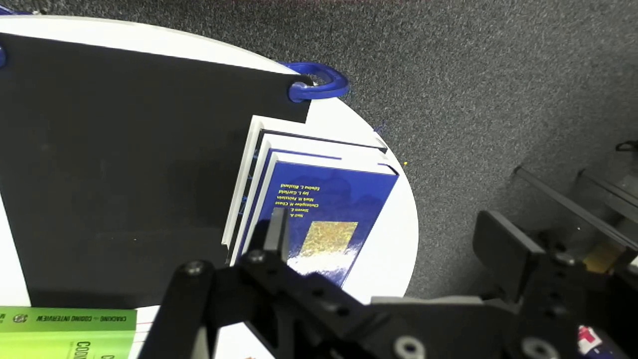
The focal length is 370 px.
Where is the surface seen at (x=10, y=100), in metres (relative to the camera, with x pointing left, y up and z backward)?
(0.321, 0.083, -0.377)

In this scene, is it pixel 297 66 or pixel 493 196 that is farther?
pixel 493 196

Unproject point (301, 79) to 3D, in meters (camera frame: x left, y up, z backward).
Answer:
(0.023, 0.132, -0.472)

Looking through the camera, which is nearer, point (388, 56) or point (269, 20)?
point (269, 20)

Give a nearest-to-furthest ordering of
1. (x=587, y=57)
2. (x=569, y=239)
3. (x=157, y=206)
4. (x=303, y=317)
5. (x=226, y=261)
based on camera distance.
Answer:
1. (x=303, y=317)
2. (x=157, y=206)
3. (x=226, y=261)
4. (x=587, y=57)
5. (x=569, y=239)

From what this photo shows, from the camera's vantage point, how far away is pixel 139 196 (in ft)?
1.59

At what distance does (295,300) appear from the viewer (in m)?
0.09

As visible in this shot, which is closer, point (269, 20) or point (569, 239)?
point (269, 20)

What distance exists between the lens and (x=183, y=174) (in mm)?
490

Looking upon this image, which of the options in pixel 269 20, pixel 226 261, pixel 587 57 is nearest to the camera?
pixel 226 261

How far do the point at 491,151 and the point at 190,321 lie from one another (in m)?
1.81

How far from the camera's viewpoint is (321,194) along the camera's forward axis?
441 mm

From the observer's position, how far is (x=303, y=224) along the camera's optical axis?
46.0cm

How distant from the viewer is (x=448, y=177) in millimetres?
1677

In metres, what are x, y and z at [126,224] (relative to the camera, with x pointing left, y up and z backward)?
(0.266, -0.061, -0.501)

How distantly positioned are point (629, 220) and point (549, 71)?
1127 millimetres

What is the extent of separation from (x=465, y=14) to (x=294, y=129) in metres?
1.16

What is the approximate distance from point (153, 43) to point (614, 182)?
8.122ft

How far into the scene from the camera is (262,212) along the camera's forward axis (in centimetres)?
44.1

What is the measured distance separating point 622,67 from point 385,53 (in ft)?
4.08

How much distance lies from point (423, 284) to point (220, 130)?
1.89 m

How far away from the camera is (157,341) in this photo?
3.16 inches

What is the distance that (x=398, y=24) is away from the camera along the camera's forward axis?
4.191ft
